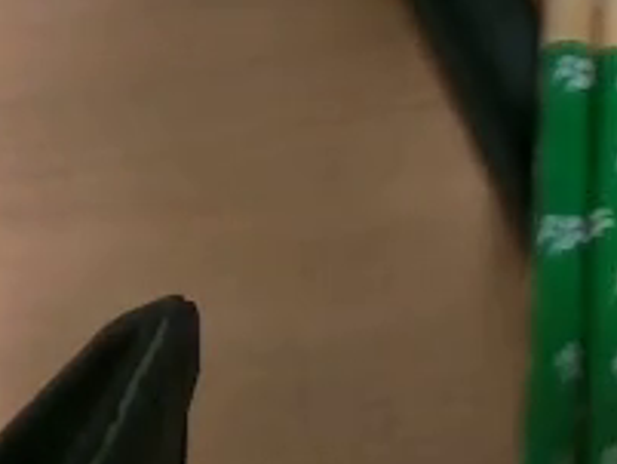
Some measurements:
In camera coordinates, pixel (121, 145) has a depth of one hundred sixty-four millimetres.
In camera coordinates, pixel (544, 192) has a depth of one hundred forty millimetres.
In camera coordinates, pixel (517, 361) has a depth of one hundred thirty-nine millimetres.
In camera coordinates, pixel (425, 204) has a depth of one hundred fifty-one millimetres.
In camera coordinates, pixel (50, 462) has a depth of ninety-eight millimetres.
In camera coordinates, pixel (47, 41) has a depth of one hundred seventy-three millimetres.
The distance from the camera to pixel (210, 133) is one hundred sixty-one millimetres.
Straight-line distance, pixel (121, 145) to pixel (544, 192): sixty-six millimetres.
